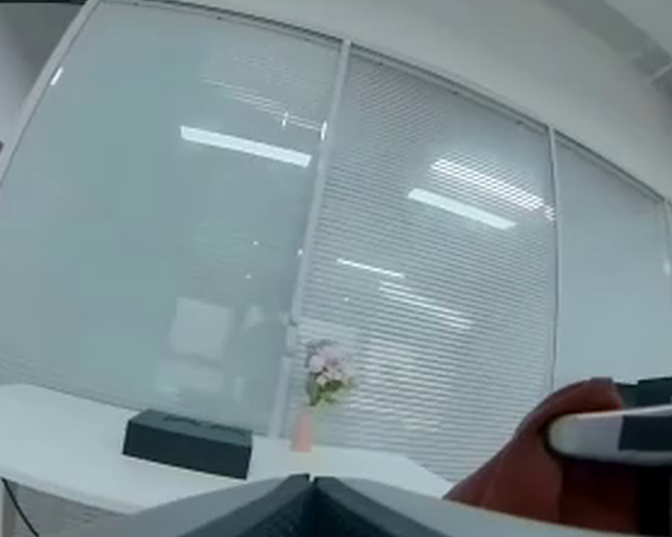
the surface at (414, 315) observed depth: 126.4 cm
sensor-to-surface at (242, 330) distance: 109.9 cm
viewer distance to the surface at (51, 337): 93.4 cm
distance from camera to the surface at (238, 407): 104.2 cm
